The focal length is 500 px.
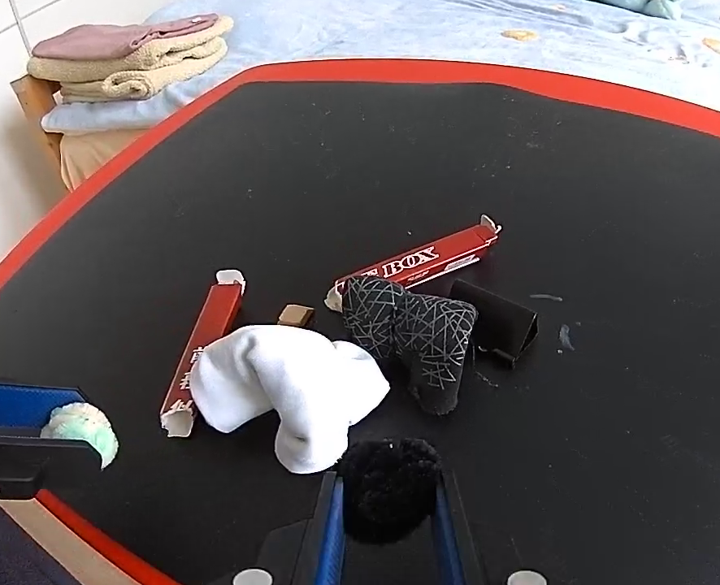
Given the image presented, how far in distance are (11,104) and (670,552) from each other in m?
1.677

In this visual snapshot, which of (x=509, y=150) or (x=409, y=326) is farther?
(x=509, y=150)

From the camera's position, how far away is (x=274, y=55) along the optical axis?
0.845 meters

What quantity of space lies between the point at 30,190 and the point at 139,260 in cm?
137.5

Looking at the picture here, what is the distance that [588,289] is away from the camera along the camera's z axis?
22.7 cm

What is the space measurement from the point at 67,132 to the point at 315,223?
865mm

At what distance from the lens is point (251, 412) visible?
18.1 centimetres

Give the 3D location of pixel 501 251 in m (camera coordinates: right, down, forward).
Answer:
(0.074, -0.023, 0.255)

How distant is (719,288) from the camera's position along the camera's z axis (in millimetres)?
216

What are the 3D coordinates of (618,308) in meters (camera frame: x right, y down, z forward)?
(0.122, 0.004, 0.216)

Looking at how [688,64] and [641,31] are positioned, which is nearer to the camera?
[688,64]

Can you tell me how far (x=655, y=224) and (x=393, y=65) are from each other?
0.348 m

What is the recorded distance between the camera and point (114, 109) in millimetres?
786

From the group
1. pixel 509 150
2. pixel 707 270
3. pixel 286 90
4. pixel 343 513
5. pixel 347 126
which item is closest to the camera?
pixel 343 513

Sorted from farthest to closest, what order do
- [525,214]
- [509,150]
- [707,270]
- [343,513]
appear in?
[509,150], [525,214], [707,270], [343,513]

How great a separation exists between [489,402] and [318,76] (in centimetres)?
43.4

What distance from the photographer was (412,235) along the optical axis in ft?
0.903

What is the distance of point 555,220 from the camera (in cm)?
27.0

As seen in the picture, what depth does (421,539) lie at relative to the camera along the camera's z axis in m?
0.153

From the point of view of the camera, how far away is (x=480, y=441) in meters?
0.178

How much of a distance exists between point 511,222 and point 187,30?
768 millimetres

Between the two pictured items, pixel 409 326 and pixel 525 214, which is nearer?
pixel 409 326

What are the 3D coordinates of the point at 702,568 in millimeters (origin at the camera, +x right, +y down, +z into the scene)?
(119, 91, 123)
